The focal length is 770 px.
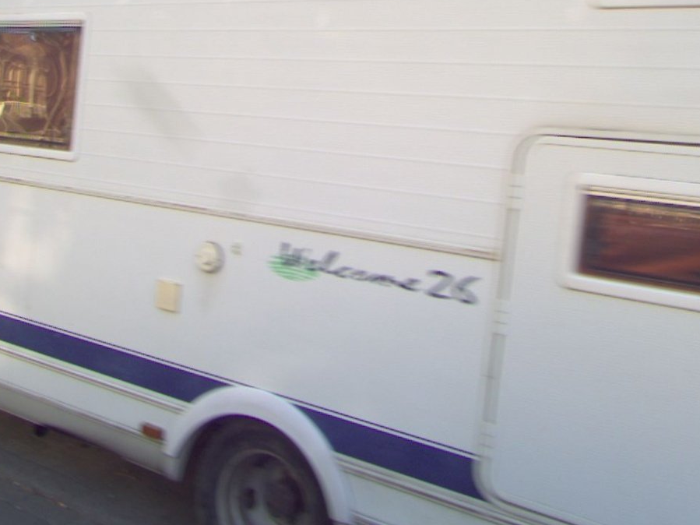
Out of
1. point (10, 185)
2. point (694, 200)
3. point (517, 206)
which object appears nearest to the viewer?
point (694, 200)

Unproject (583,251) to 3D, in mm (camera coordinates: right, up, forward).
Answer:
(680, 36, 2270)

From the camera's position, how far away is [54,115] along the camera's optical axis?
338 centimetres

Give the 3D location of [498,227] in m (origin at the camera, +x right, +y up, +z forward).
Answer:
(0.46, 0.11, 2.40)

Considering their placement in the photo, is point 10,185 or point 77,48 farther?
point 10,185

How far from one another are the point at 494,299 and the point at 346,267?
53cm

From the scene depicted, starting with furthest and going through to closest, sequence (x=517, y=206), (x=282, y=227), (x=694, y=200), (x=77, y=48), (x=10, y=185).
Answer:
(x=10, y=185), (x=77, y=48), (x=282, y=227), (x=517, y=206), (x=694, y=200)

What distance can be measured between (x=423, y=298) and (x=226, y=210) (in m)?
0.87

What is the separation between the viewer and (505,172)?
2360 mm

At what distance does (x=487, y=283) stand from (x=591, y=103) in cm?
61

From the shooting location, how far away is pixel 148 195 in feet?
10.2

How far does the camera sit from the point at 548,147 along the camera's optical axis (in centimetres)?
229

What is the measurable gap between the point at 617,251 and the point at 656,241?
120mm

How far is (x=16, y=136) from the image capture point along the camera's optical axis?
3.53 meters

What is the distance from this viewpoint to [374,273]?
2616 mm

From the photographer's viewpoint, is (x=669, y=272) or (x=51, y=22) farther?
(x=51, y=22)

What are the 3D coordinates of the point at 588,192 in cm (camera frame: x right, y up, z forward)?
(68, 20, 220)

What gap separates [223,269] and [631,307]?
1.45 metres

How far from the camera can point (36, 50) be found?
343cm

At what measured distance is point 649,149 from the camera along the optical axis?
7.03ft

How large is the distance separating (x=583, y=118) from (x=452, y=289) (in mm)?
639

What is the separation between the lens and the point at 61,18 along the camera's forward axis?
3.33m

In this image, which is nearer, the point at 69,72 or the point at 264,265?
the point at 264,265
